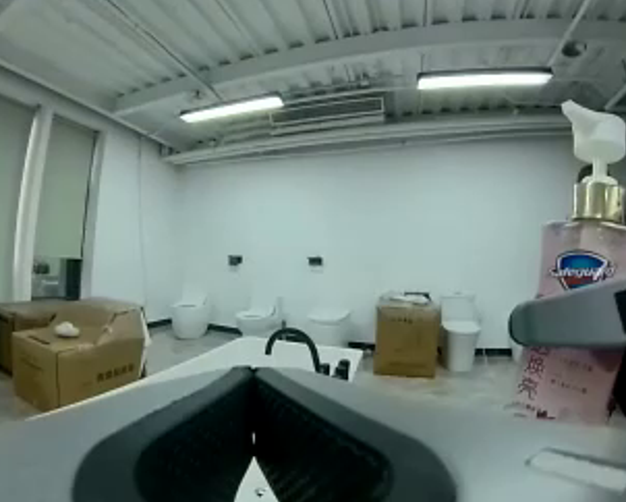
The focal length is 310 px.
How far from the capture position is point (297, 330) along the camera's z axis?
3.641 feet

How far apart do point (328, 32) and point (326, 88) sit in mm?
889

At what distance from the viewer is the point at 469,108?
3.614 metres

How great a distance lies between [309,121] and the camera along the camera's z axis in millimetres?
3457

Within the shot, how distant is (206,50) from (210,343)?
3.339 meters

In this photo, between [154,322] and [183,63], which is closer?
[183,63]

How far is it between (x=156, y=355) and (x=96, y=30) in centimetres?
327.4

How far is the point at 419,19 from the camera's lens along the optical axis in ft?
6.937

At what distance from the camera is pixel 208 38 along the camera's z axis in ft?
7.263

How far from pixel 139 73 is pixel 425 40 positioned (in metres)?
2.734

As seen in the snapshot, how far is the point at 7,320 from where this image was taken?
5.564ft

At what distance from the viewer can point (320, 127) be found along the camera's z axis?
11.594 ft

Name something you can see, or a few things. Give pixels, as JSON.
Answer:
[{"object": "bottle", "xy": [571, 380]}]

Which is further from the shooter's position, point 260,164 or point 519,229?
point 260,164

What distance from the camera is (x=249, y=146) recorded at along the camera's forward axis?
3808 millimetres

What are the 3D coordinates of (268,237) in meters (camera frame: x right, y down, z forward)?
(-0.603, -0.181, 4.250)

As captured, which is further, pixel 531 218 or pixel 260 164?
pixel 260 164

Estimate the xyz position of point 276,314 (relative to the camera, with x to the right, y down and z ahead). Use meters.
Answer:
(-0.433, 0.785, 3.837)
